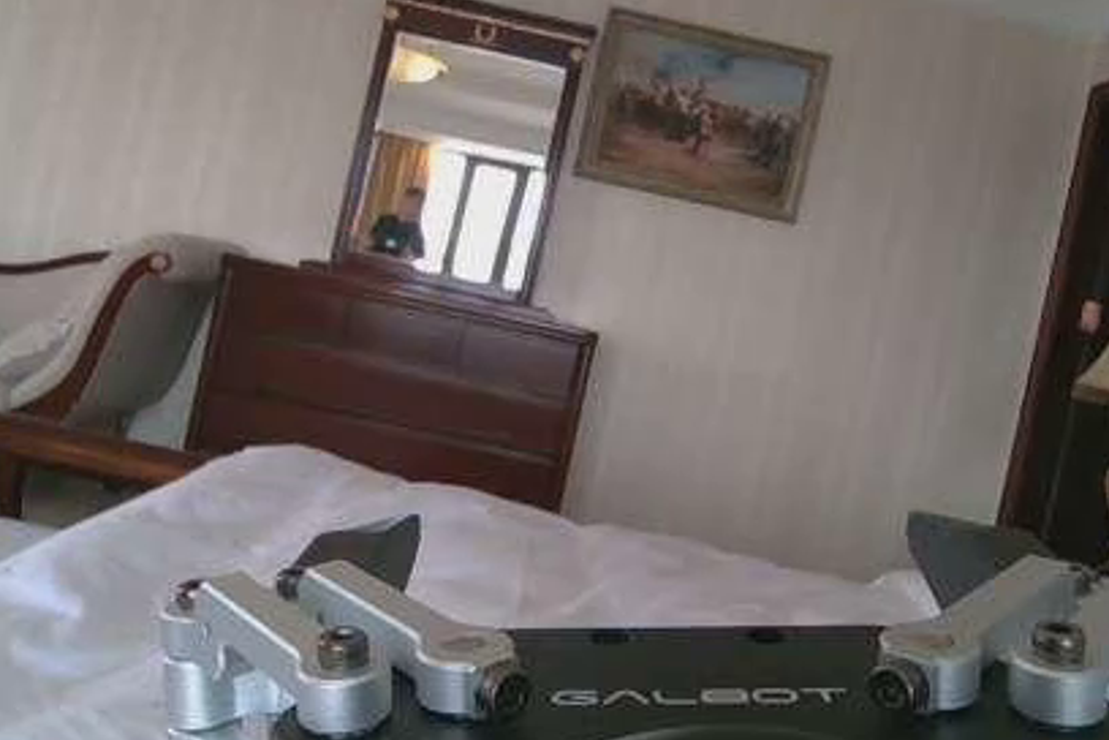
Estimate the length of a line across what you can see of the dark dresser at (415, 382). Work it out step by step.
Actual size ≈ 111.9 cm
Endpoints: (207, 348), (580, 410)
Apparent size = √((580 − 207)² + (410 − 348)²) = 378 px
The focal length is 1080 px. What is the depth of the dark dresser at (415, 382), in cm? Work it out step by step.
Distance from the camera = focal length × actual size / apparent size = 1080 × 111.9 / 378 = 319.7 cm
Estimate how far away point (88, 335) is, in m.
2.888
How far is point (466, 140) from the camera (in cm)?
364.0
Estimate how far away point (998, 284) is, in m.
3.774
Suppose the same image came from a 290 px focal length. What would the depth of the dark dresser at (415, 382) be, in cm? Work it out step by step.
Distance from the camera = focal length × actual size / apparent size = 290 × 111.9 / 378 = 85.8 cm
